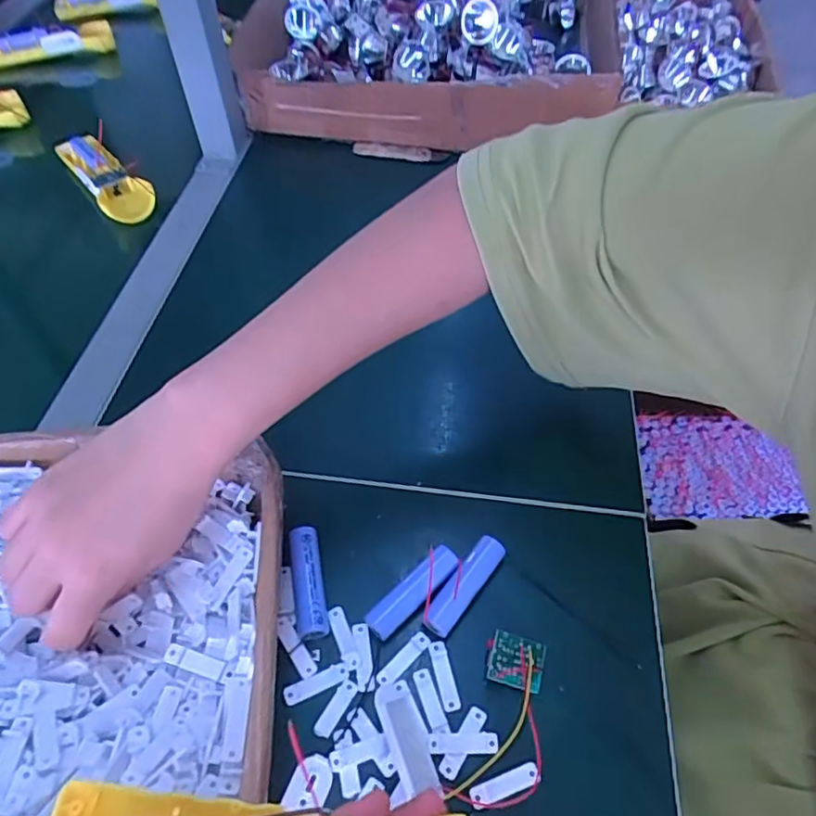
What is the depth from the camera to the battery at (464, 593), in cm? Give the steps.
Opposite edges: (496, 539), (430, 632)
Physical span across the view ≈ 7.0 cm
Apparent span = √((496 - 430)² + (632 - 539)²) = 114 px
Focal length ≈ 590 px
Depth = focal length · physical span / apparent span = 590 · 7.0 / 114 = 36.2 cm
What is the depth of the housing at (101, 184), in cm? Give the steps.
Opposite edges: (59, 144), (149, 217)
Physical span across the view ≈ 12.1 cm
Apparent span = √((149 - 59)² + (217 - 144)²) = 116 px
Depth = focal length · physical span / apparent span = 590 · 12.1 / 116 = 61.5 cm
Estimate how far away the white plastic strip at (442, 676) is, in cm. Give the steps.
Opposite edges: (434, 641), (453, 712)
Physical span across the view ≈ 4.2 cm
Apparent span = √((453 - 434)² + (712 - 641)²) = 73 px
Depth = focal length · physical span / apparent span = 590 · 4.2 / 73 = 33.9 cm
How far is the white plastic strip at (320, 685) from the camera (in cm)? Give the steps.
Opposite edges: (284, 700), (348, 668)
Physical span across the view ≈ 4.1 cm
Apparent span = √((348 - 284)² + (700 - 668)²) = 72 px
Depth = focal length · physical span / apparent span = 590 · 4.1 / 72 = 33.6 cm
